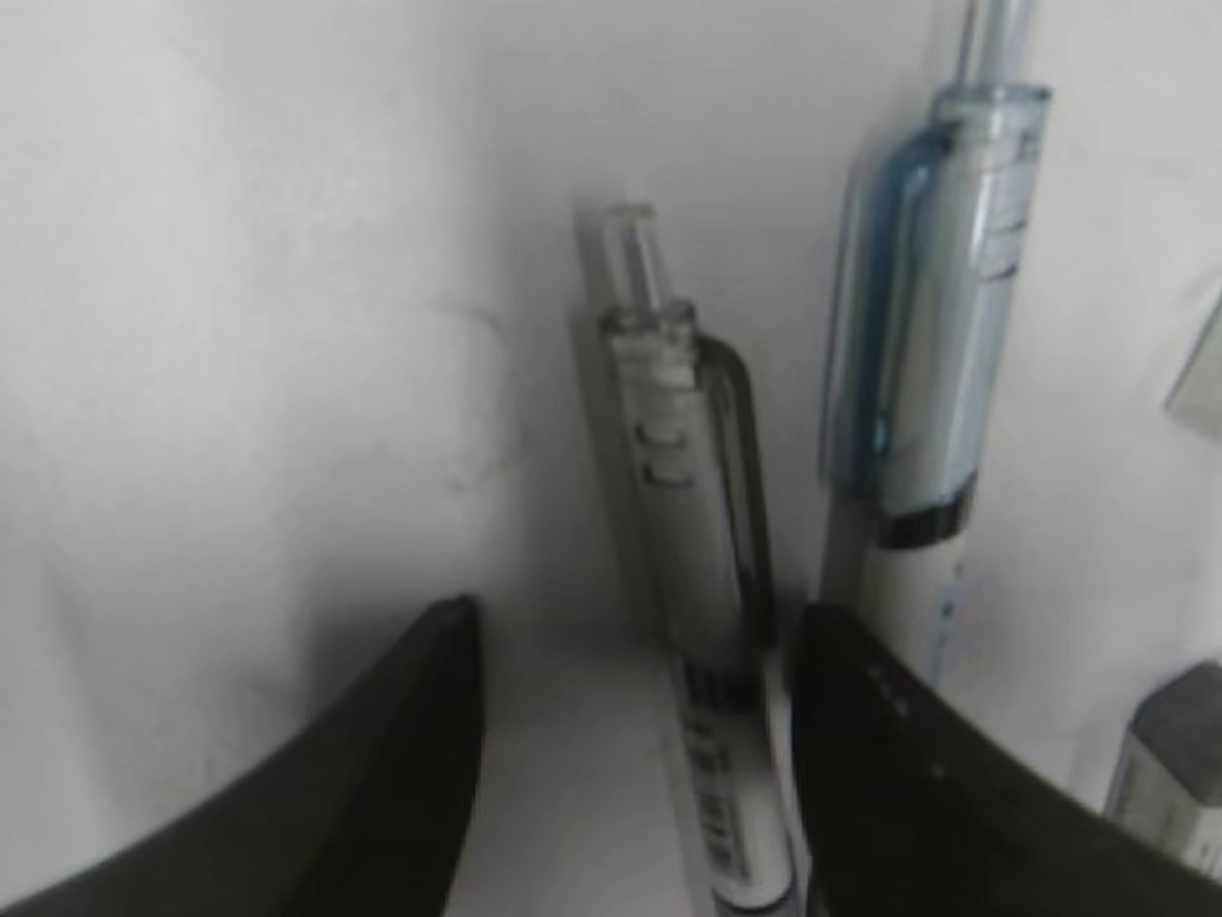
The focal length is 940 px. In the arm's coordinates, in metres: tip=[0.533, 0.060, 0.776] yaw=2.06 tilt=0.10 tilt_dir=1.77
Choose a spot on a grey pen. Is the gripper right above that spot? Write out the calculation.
Grey pen: at (699, 516)
Going straight down, the gripper lands at: (628, 666)
Error right in the image ≈ 0.008 m
Error up in the image ≈ 0.026 m
Image right, in the arm's axes = (cos(yaw), sin(yaw)) = (cos(2.06), sin(2.06)) = (-0.470, 0.883)
Image up, in the arm's axes = (-sin(yaw), cos(yaw)) = (-0.883, -0.470)
Move = error right · image right + error up · image up = 0.008 · (-0.470, 0.883) + 0.026 · (-0.883, -0.470) = (-0.027, -0.005) m
Target = tip + move = (0.533, 0.060) + (-0.027, -0.005) = (0.506, 0.055) m
Distance to move = √((-0.027)² + (-0.005)²) = 0.027 m
Lined up (within 0.02 m)? 0.027 ≥ 0.02, so no
